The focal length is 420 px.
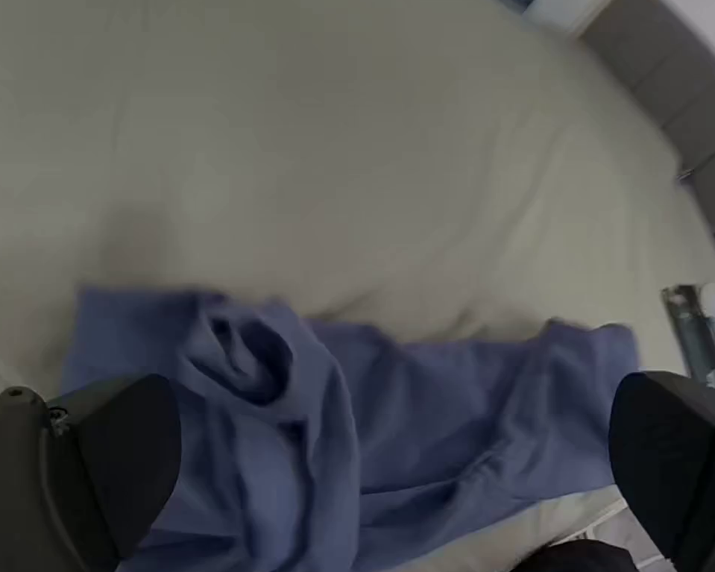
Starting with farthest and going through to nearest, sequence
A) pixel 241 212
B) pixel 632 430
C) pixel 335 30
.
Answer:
1. pixel 335 30
2. pixel 241 212
3. pixel 632 430

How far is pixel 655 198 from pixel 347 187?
0.753 meters

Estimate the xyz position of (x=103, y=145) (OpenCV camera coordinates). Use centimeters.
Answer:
(-17.5, -8.4, 24.5)

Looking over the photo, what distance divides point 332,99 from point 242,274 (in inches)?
8.47

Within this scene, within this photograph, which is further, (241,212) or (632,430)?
(241,212)

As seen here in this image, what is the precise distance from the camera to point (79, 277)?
0.698 ft

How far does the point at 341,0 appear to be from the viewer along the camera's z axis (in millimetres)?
491

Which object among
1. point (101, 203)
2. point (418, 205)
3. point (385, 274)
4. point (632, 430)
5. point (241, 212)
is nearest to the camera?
point (632, 430)

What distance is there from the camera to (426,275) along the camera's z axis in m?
0.349

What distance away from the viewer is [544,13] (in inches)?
42.14

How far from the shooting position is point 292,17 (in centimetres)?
41.2

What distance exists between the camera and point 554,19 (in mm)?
1085

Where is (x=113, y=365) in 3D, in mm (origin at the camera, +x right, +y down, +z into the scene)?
(-122, 46, 194)

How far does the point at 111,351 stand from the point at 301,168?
0.203 meters

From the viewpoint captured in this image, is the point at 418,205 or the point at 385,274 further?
the point at 418,205

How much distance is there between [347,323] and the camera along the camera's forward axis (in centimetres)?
28.0

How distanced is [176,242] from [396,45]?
0.421 m

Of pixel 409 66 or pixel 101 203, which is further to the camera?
pixel 409 66

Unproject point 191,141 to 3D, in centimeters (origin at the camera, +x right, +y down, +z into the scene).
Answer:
(-12.4, -10.0, 28.4)

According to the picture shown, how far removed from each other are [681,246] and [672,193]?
17.4 centimetres

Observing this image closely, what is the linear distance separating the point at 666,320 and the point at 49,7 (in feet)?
2.827

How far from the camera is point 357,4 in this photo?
506 mm

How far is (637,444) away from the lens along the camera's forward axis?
7.8cm
